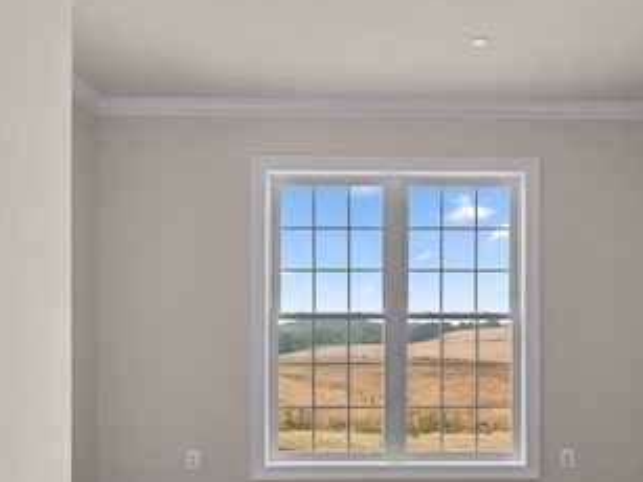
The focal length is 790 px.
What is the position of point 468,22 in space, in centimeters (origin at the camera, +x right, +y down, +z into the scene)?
(70, -103, 383)

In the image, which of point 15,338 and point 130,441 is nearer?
point 15,338

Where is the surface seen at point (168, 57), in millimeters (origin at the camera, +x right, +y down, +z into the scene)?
(-812, -976, 4498)

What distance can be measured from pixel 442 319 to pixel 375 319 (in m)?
0.45

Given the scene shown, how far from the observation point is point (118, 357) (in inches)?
203

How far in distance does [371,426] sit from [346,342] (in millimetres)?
582

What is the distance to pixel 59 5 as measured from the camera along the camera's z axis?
2.92 m

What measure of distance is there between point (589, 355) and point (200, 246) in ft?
8.61

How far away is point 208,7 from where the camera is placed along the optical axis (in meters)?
3.80

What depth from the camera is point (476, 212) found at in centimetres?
526

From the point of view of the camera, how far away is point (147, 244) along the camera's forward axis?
523cm

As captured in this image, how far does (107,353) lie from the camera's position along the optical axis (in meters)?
5.18

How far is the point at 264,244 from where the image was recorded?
17.1 feet

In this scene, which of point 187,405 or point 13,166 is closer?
point 13,166

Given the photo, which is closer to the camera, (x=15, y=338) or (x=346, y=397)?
(x=15, y=338)

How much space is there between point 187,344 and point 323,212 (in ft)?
4.06

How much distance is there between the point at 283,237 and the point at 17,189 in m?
2.85

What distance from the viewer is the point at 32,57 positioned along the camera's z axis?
106 inches

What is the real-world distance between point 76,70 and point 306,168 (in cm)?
146

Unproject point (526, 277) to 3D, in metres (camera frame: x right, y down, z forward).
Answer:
(1.34, 0.24, 5.07)

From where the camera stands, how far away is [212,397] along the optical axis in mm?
5107
